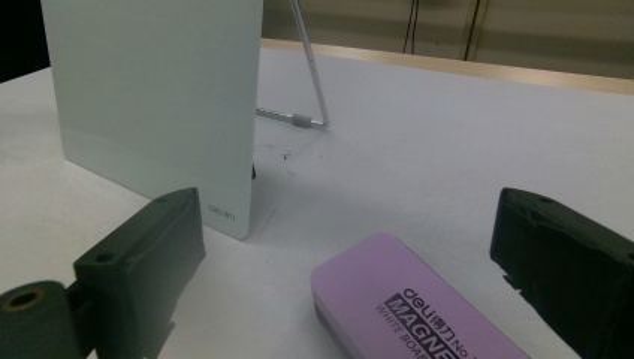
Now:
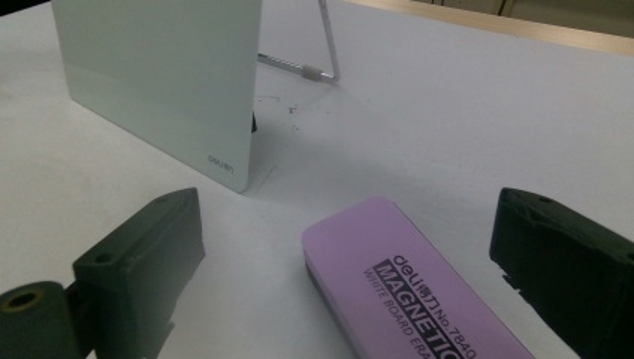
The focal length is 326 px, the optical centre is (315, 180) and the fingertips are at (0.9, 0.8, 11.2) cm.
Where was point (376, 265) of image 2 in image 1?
[387, 300]
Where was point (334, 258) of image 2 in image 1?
[344, 296]
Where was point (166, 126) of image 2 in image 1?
[165, 179]
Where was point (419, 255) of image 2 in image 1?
[428, 286]
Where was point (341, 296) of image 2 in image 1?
[355, 334]
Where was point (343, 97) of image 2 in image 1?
[334, 142]
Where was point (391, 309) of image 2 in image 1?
[408, 344]
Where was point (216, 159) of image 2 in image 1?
[216, 208]
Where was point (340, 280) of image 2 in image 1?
[353, 318]
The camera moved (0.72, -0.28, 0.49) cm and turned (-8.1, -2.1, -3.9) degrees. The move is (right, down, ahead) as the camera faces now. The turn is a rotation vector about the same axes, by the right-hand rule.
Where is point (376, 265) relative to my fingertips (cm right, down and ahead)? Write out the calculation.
Same point in image 1: (387, 300)
Lens distortion: small
With the camera's turn undone = (387, 300) rotated by (8.1, 2.1, 3.9) degrees = (390, 255)
Parallax in x = 390 - 376 = 14 px
Pixels from centre = 390 - 315 = 75 px
Depth = (focal length × move right - pixels from centre × move ahead) / parallax = (326 × 0.72 - 75 × 0.49) / 14 = (234.72 - 36.75) / 14 = 197.97 / 14 = 14.1 cm
Right of the camera = (x - centre x) × depth / focal length = (376 - 315) × 14.1 / 326 = 2.6 cm
Down from the camera = (y - centre y) × depth / focal length = (265 - 180) × 14.1 / 326 = 3.7 cm
From the fingertips = (right, down, depth) - fingertips = (2.6, 3.7, 14.1) - (0.9, 0.8, 11.2) = (1.7, 2.9, 2.9) cm
If I closed now, would that point be between the fingertips? no
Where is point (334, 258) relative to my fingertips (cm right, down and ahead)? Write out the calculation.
Same point in image 1: (344, 296)
Lens distortion: small
With the camera's turn undone = (344, 296) rotated by (8.1, 2.1, 3.9) degrees = (349, 249)
Parallax in x = 349 - 334 = 15 px
Pixels from centre = 349 - 315 = 34 px
Depth = (focal length × move right - pixels from centre × move ahead) / parallax = (326 × 0.72 - 34 × 0.49) / 15 = (234.72 - 16.66) / 15 = 218.06 / 15 = 14.5 cm
Right of the camera = (x - centre x) × depth / focal length = (334 - 315) × 14.5 / 326 = 0.8 cm
Down from the camera = (y - centre y) × depth / focal length = (258 - 180) × 14.5 / 326 = 3.5 cm
From the fingertips = (right, down, depth) - fingertips = (0.8, 3.5, 14.5) - (0.9, 0.8, 11.2) = (-0.1, 2.7, 3.3) cm
If I closed now, would that point be between the fingertips? no
